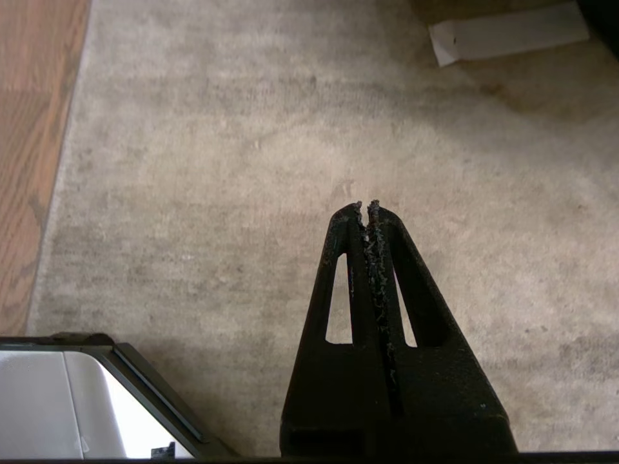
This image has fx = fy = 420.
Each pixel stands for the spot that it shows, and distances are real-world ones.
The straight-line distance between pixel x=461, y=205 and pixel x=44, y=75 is 72 centimeters.
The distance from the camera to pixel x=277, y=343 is 61 centimeters.
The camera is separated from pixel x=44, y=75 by 72 centimeters.
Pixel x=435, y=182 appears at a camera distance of 66 centimeters.
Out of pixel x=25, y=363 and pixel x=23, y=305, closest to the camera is pixel x=25, y=363.
